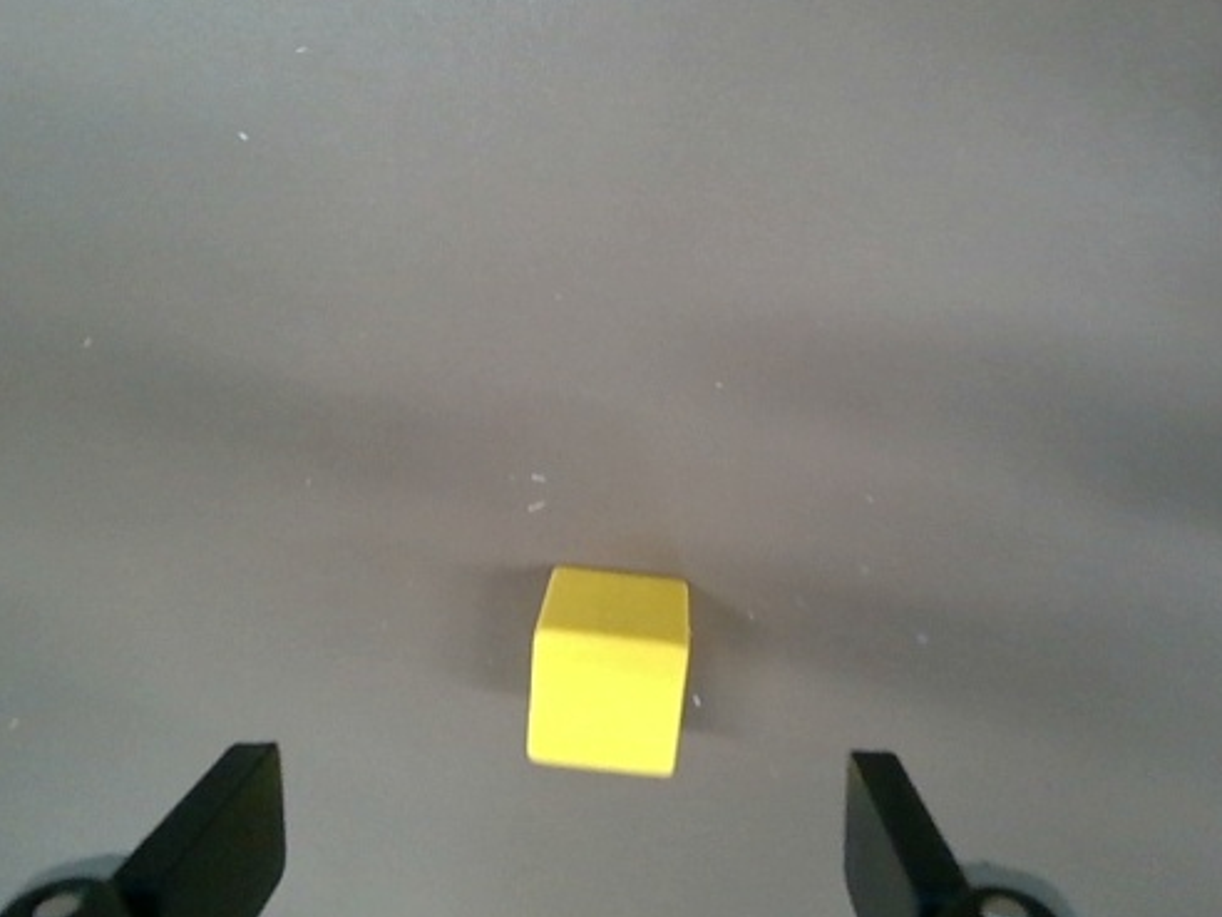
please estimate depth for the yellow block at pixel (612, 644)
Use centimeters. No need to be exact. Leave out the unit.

31

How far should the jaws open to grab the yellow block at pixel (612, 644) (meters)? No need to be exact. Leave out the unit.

0.05

